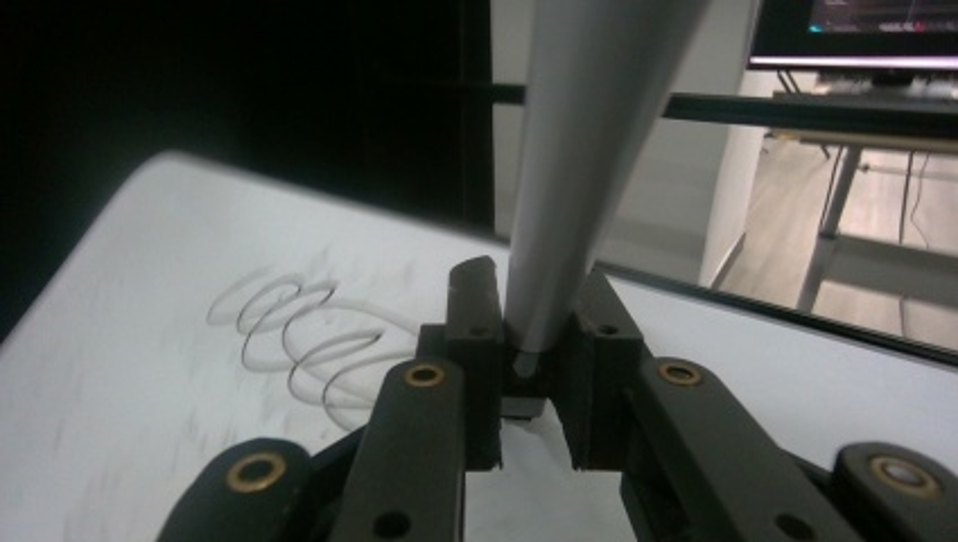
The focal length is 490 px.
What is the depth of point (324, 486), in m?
0.062
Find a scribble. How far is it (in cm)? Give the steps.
Pixel: (288, 299)
Endpoints: (285, 371), (340, 283)
Size in pixels = √((340 − 285)² + (371 − 283)²) = 104 px
Actual size ≈ 3.3 cm
Depth = focal length × actual size / size in pixels = 490 × 3.3 / 104 = 15.5 cm
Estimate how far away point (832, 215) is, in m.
1.252
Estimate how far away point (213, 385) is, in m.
0.167
